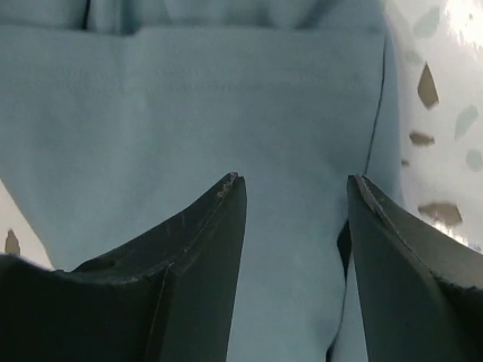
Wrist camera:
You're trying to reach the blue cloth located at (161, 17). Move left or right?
left
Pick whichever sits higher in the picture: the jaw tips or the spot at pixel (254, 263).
the jaw tips
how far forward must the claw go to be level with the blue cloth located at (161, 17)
78 mm
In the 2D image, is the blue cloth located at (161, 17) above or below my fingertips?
above
